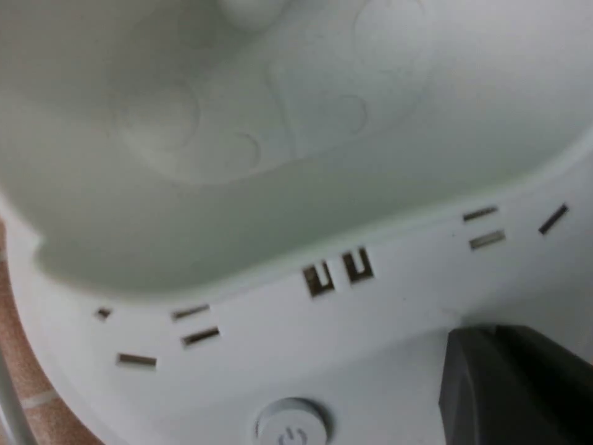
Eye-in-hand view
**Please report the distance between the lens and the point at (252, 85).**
approximately 0.111 meters

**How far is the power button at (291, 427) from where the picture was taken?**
approximately 0.122 meters

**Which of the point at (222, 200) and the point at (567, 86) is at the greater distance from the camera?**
the point at (222, 200)

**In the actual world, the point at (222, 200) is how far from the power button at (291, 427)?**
approximately 0.054 meters

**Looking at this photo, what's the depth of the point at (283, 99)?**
approximately 0.112 meters

